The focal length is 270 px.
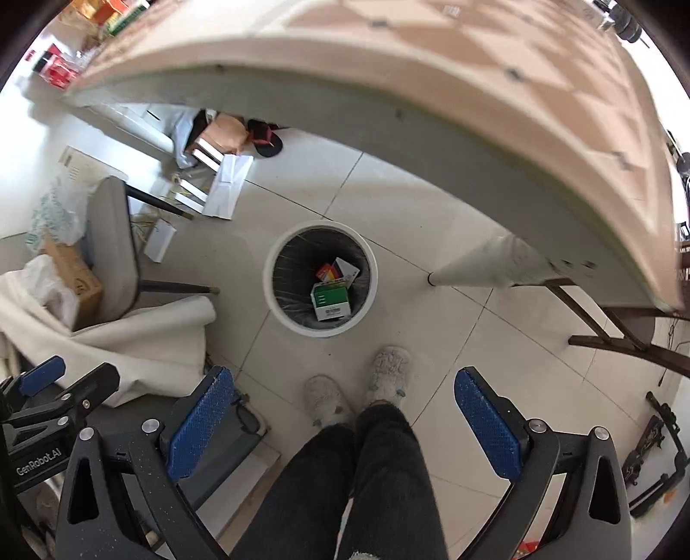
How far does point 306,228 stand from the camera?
59.0 cm

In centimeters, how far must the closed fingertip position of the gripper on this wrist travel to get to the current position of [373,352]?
72.7

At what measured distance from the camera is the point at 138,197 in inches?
26.16

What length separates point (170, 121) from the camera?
740 millimetres

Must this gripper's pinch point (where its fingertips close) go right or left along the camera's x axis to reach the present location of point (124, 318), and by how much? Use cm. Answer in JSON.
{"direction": "left", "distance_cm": 55.9}

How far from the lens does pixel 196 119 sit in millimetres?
757

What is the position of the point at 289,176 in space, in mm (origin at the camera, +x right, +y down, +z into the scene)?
(-192, -417, 885)

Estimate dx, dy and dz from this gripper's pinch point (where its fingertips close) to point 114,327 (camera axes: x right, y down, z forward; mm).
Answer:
(-558, 49, 339)

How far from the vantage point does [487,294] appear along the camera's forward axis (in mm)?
782

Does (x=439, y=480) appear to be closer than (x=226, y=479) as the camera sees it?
No

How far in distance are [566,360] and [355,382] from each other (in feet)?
2.703

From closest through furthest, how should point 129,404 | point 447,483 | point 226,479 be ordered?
point 129,404 < point 226,479 < point 447,483

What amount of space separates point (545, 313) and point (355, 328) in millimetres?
690

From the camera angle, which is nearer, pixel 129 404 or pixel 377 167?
pixel 129 404

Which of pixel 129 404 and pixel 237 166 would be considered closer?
pixel 129 404

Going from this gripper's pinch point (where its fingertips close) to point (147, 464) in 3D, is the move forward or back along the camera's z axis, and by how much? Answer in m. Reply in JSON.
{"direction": "back", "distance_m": 0.084}

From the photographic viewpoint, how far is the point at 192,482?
1.498ft

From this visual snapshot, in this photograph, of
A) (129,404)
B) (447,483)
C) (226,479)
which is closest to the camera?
(129,404)

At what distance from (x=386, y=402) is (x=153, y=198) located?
103.8 cm

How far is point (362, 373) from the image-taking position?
2.743 feet

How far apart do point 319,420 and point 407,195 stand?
2.558 feet

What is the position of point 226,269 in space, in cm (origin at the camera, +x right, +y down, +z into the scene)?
(-42.6, -8.2, 91.3)

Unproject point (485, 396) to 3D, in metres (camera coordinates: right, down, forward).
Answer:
(0.053, 0.039, 0.083)

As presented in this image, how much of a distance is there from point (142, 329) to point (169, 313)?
108 millimetres

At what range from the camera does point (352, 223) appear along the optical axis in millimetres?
849

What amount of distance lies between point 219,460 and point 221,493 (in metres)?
0.107

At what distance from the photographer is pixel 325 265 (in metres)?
0.757
